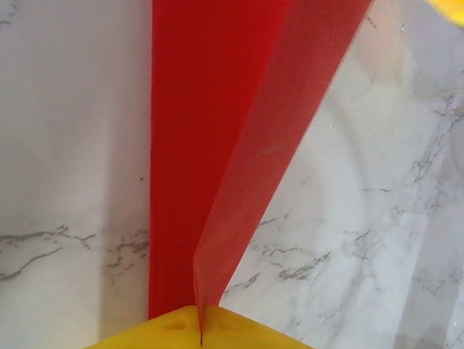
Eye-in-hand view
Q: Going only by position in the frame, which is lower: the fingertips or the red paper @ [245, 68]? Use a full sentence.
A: In the frame, the fingertips appear lower than the red paper @ [245, 68].
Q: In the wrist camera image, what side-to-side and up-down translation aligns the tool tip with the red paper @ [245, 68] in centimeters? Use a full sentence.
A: The lateral and vertical move bringing the gripper in line with the red paper is 1.1 cm to the right and 6.0 cm up.
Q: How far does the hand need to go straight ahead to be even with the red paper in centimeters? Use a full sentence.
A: Along the tool axis, the red paper sits beyond the tool tip by 3.7 cm.
